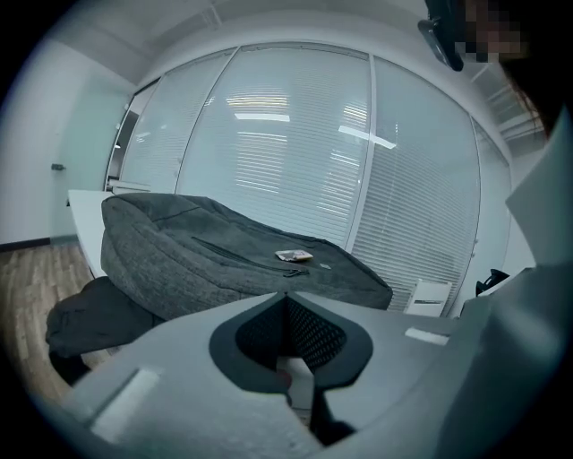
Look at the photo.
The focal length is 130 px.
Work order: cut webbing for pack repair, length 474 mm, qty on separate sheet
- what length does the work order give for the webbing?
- 474 mm
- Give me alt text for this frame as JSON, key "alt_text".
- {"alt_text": "Wrist camera view of a dark grey backpack lying in front of a gripper, with glass partitions and blinds behind"}
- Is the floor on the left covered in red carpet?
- No, it's wood-look flooring.
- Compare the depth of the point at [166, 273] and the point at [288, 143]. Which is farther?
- It would be the point at [288, 143].
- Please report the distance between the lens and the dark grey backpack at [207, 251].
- Estimated at 14.5 centimeters.
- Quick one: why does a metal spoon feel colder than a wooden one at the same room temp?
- Metal conducts heat away from your hand faster than wood does.
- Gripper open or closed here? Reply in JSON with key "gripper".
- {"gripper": "closed"}
